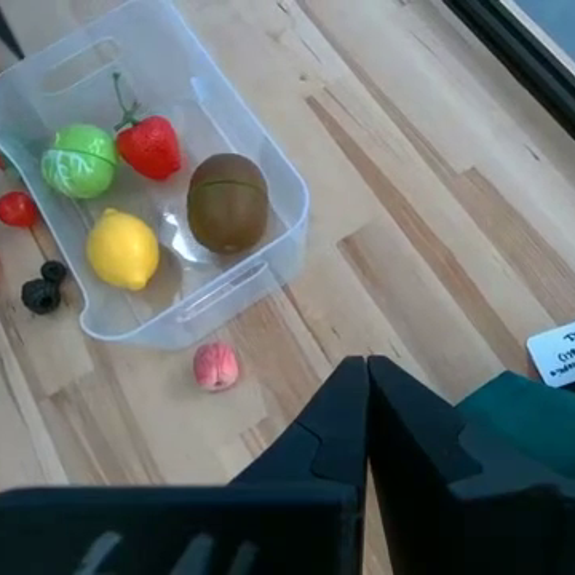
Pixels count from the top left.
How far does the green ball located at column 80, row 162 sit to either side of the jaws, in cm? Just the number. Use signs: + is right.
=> -17.4
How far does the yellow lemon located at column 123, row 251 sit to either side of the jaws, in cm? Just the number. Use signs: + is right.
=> -13.6
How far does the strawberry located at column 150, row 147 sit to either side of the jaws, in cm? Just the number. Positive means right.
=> -12.7
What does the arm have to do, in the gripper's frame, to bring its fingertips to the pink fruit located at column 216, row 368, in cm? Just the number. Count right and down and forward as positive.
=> (-7.4, 10.5, 19.3)
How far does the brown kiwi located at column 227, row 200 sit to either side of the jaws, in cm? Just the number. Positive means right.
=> -6.8
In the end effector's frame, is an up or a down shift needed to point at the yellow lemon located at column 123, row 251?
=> down
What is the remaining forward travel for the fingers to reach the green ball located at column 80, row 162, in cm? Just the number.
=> 26.8
